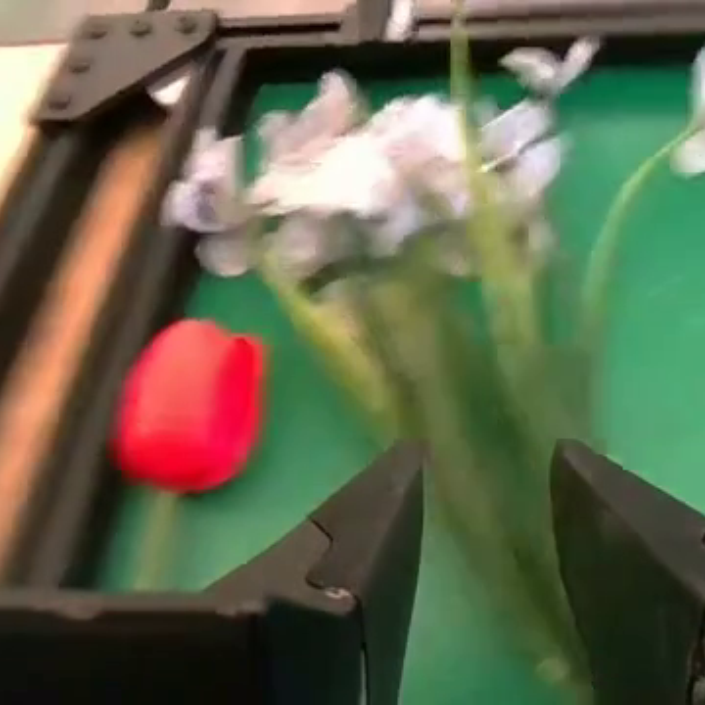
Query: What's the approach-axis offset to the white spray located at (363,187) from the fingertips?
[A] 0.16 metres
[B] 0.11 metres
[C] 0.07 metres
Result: B
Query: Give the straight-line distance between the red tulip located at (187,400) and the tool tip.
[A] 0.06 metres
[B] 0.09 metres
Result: B
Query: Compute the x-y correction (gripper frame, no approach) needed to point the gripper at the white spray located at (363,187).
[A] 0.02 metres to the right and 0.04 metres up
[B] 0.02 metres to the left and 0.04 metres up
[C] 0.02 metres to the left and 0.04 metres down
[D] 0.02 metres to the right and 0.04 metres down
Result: B
